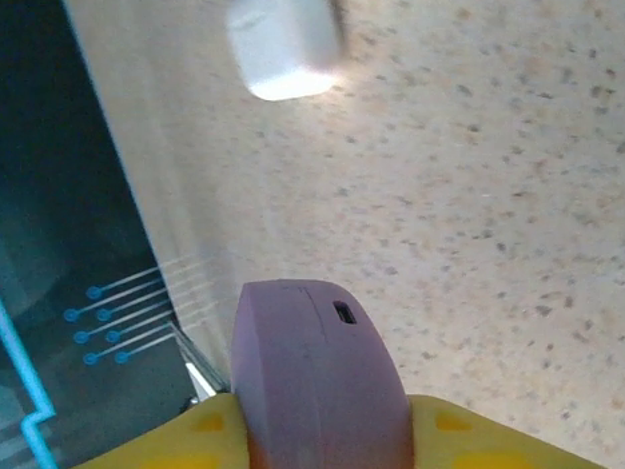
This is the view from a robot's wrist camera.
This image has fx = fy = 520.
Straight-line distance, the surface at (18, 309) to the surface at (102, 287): 0.109 metres.
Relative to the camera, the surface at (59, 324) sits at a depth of 0.741 metres.
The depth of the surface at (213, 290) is 0.492 metres.
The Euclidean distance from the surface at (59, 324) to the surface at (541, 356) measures 0.731 metres.
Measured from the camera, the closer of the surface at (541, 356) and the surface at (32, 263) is the surface at (541, 356).
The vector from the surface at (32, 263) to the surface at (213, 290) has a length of 0.361 metres.
